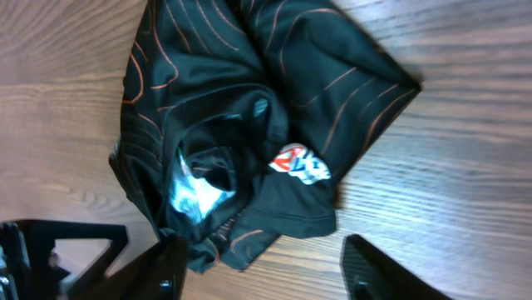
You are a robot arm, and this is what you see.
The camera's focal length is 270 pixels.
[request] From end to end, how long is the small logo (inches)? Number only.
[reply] 1.3
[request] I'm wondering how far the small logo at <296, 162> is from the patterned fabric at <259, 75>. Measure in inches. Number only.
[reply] 2.2
